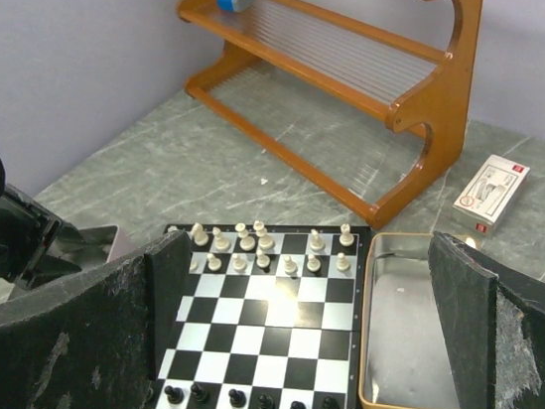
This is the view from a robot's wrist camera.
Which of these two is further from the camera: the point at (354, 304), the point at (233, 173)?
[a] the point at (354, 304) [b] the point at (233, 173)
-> b
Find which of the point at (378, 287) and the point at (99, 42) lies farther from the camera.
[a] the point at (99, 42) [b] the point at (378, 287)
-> a
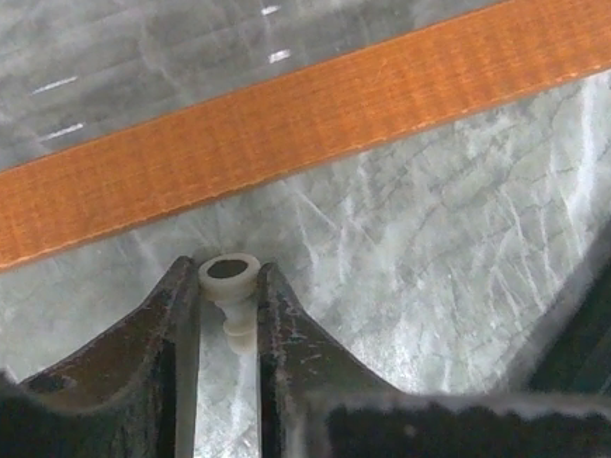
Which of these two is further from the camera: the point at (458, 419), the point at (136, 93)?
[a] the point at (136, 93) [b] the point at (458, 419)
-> a
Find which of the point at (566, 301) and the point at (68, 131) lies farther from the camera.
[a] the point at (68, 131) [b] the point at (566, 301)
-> b
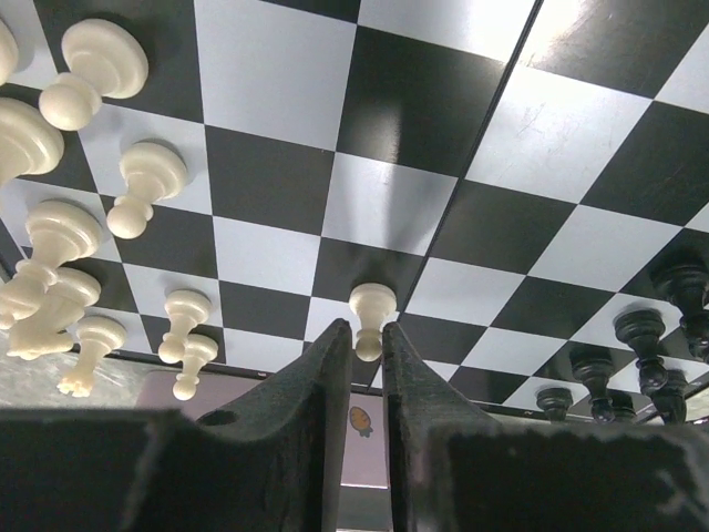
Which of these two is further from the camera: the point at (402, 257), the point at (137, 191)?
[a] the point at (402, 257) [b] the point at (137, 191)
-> a
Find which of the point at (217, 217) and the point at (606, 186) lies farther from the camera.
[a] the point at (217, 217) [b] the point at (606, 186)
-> a
